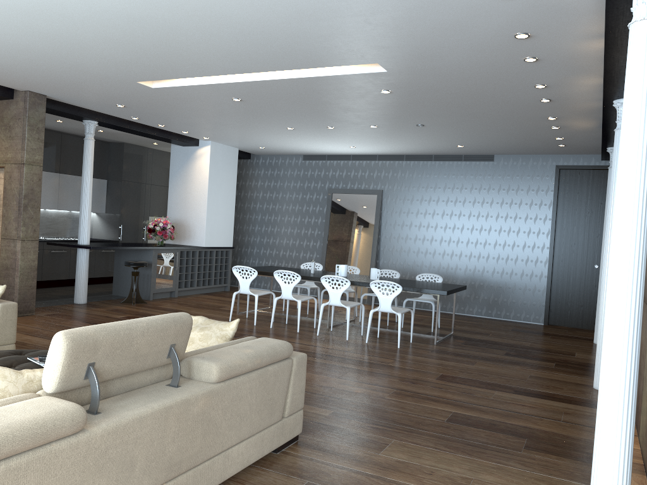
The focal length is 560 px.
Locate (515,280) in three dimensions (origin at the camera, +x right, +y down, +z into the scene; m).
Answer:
(3.45, 0.69, 10.08)

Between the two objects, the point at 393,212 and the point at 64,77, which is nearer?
the point at 64,77

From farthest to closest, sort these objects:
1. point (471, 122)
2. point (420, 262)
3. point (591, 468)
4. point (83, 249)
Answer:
1. point (420, 262)
2. point (83, 249)
3. point (471, 122)
4. point (591, 468)

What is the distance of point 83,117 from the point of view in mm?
8584

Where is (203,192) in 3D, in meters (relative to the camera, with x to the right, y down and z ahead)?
(-2.35, -0.97, 10.92)

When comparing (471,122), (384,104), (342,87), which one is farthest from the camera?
(471,122)

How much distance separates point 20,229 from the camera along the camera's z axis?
7.41 metres

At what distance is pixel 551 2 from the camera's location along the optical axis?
12.0 ft

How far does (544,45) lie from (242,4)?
94.2 inches

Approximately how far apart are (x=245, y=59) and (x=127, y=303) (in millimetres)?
5347

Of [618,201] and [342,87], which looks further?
[342,87]

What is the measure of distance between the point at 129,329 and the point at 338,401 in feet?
8.31

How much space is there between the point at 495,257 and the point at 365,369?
5.28 m

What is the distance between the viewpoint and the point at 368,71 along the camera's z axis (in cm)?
554

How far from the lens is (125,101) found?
303 inches

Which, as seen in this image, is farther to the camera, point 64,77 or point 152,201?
point 152,201

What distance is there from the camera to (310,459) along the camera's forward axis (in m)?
3.45

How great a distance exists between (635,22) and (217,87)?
184 inches

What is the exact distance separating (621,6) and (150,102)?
19.5ft

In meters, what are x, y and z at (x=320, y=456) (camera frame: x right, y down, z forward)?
(-0.02, 1.34, 3.51)

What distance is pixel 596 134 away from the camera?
25.6 feet

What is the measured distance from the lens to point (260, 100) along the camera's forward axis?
23.1 ft

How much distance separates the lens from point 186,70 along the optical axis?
19.3ft
